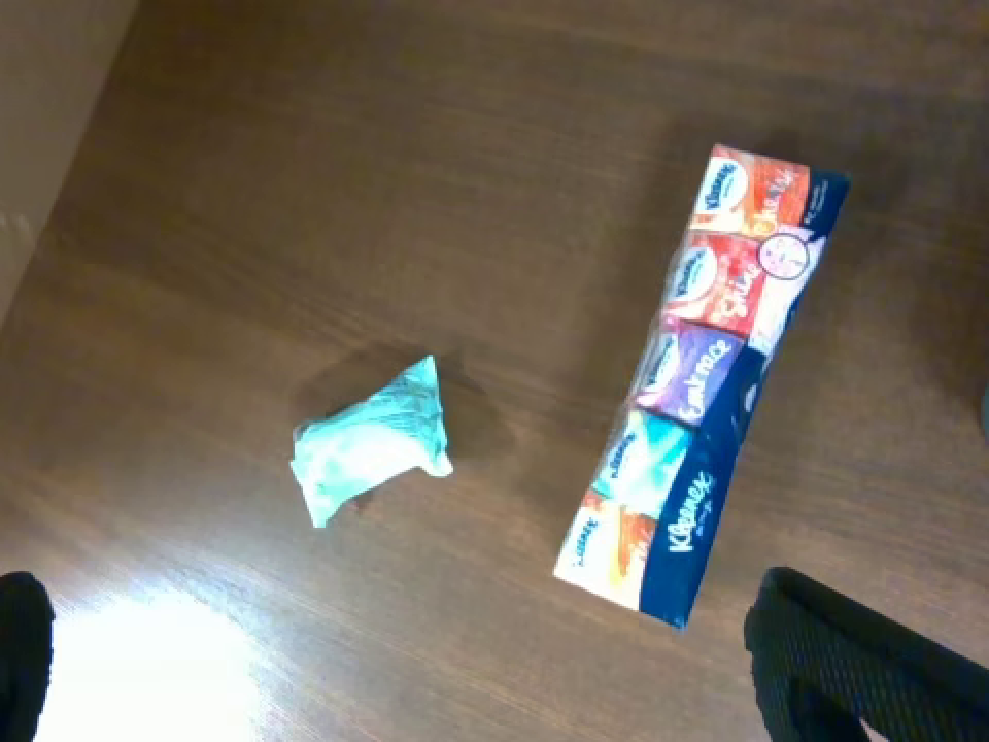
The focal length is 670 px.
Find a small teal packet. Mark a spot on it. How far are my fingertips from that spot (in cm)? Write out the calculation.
Where the fingertips would meet: at (419, 609), depth ≈ 9.5 cm
Small teal packet: at (380, 440), depth ≈ 43.2 cm
Forward = object depth - fingertip depth = 43.2 - 9.5 = 33.7 cm
Right of the fingertips ≈ -2.9 cm
Down from the fingertips ≈ 1.0 cm
Distance = √(forward² + right² + down²) = √(33.7² + (-2.9)² + 1.0²) = 33.8 cm
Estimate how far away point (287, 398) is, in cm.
50.2
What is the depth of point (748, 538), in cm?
39.6
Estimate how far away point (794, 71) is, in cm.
43.5
